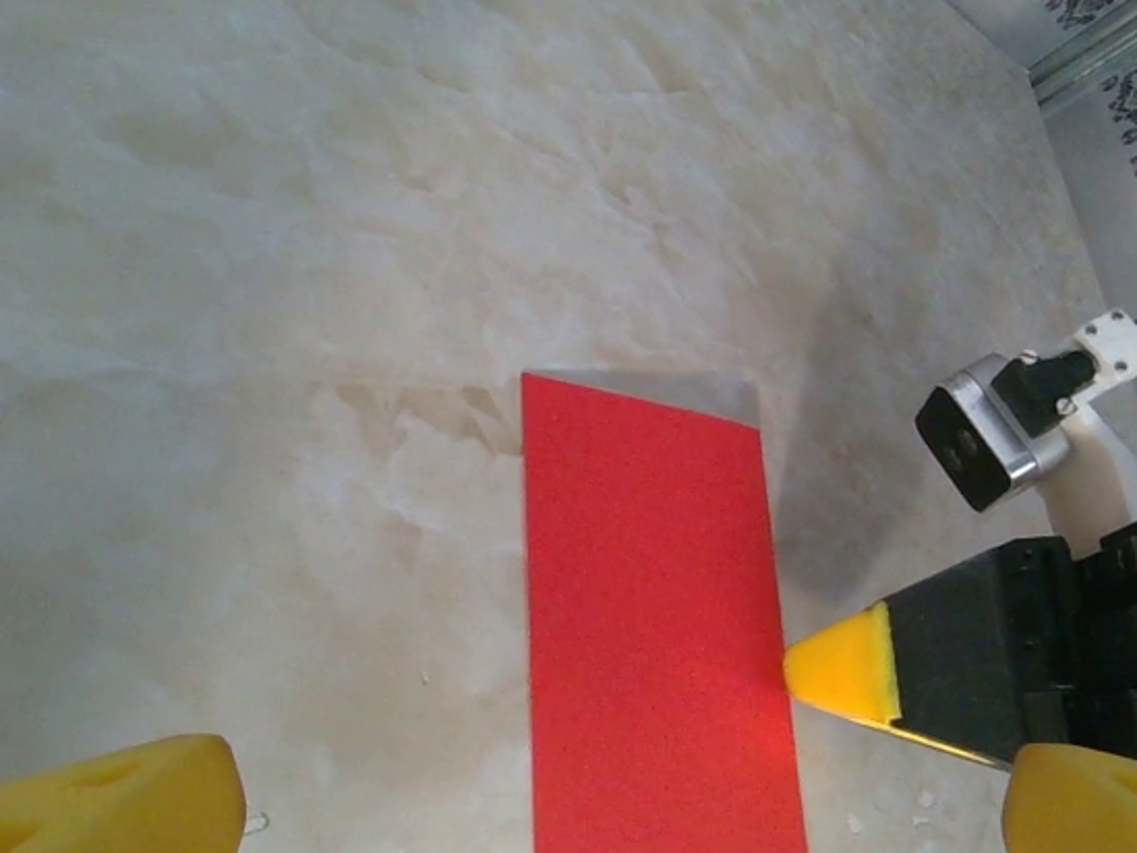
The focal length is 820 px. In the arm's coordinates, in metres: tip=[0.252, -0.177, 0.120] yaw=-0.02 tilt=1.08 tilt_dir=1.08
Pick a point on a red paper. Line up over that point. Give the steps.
Red paper: at (667, 820)
Spot straight below the gripper: (286, 819)
Offset right in the picture: about 0.105 m
Offset up in the picture: about 0.005 m
Picture right, in the arm's axes = (cos(yaw), sin(yaw)) = (cos(-0.02), sin(-0.02)) = (1.000, -0.020)
Picture up, in the arm's axes = (-sin(yaw), cos(yaw)) = (0.020, 1.000)
Move = offset right * picture right + offset up * picture up = 0.105 * (1.000, -0.020) + 0.005 * (0.020, 1.000) = (0.105, 0.003) m
Goal = tip + move = (0.252, -0.177) + (0.105, 0.003) = (0.357, -0.174) m
Distance to move = sqrt(0.105^2 + 0.003^2) = 0.105 m
Lined up already (within 0.02 m)? 0.105 >= 0.02, so no
